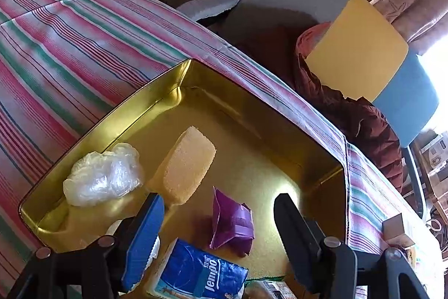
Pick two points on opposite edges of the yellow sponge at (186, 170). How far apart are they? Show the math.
True size ≈ 3.5 cm
Edge pixels: (166, 156), (201, 180)
Size in the image = √((201 - 166)² + (180 - 156)²) = 42 px
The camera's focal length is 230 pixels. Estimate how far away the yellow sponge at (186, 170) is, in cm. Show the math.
Distance from the camera = focal length × true size / size in the image = 230 × 3.5 / 42 = 19.2 cm
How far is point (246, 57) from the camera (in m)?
0.474
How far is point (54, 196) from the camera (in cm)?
14.8
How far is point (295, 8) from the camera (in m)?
0.804
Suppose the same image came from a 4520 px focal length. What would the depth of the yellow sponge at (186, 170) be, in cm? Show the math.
Distance from the camera = focal length × true size / size in the image = 4520 × 3.5 / 42 = 376.7 cm
